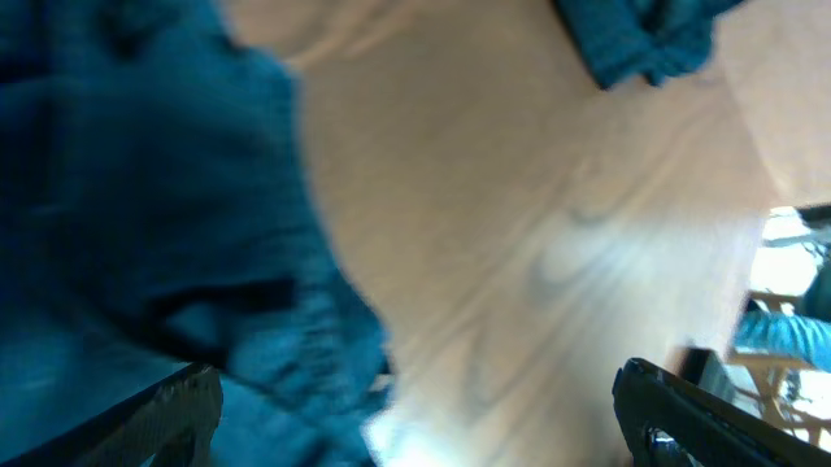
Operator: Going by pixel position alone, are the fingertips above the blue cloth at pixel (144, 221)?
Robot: No.
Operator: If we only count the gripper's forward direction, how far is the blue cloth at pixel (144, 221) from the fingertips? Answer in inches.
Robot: 2.6 inches in the pointing direction.
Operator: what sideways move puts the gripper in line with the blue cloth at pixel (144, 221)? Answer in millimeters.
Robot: 98 millimeters left.
